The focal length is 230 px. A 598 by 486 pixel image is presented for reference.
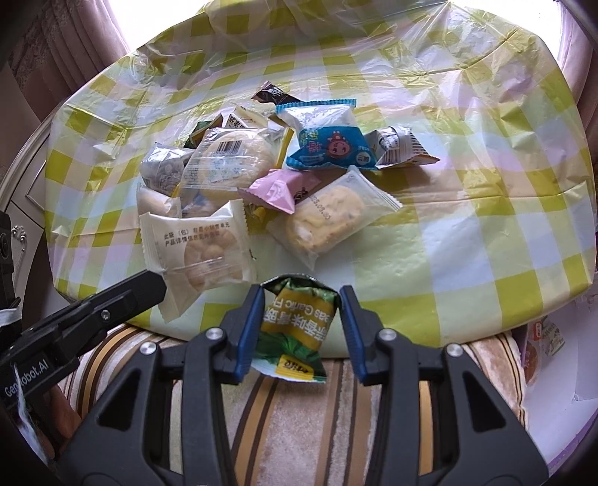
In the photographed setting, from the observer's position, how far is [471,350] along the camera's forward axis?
4.36 inches

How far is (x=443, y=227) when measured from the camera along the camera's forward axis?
15.5 cm

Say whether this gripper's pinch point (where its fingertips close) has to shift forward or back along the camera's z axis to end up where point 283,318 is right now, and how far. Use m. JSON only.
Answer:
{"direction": "back", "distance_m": 0.024}

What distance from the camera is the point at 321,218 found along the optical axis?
151 mm

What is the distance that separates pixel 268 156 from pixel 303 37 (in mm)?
446

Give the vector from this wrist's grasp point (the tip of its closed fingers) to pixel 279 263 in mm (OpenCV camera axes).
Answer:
(-17, -15, 36)

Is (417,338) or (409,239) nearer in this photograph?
(417,338)

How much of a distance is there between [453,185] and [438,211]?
0.118 feet

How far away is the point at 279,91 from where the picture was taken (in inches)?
9.21

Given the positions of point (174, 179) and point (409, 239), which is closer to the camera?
point (409, 239)

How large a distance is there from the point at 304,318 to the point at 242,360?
42 millimetres

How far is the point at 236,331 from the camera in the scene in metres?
0.08

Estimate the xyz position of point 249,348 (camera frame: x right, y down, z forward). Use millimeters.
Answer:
(-20, 44, 78)

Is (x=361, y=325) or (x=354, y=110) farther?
(x=354, y=110)

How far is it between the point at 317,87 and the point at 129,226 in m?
0.31

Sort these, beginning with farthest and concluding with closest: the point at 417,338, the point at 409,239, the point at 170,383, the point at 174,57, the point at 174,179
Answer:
1. the point at 174,57
2. the point at 174,179
3. the point at 409,239
4. the point at 417,338
5. the point at 170,383

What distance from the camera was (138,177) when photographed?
26.1 centimetres

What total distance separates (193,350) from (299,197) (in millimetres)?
138

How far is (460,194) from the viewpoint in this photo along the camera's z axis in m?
0.17

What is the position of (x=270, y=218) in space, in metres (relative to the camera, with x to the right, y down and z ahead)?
(-0.024, -0.011, 0.175)

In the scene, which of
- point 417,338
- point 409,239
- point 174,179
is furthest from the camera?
point 174,179

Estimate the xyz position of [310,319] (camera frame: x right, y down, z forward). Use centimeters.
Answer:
(0.4, 4.1, 10.4)

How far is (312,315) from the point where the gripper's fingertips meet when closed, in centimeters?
2.6

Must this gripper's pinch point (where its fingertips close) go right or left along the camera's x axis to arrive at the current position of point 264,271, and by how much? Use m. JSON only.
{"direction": "left", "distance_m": 0.028}

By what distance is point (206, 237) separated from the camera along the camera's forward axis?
0.12 meters

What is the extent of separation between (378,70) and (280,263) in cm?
34.6

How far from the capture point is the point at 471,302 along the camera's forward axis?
0.12m
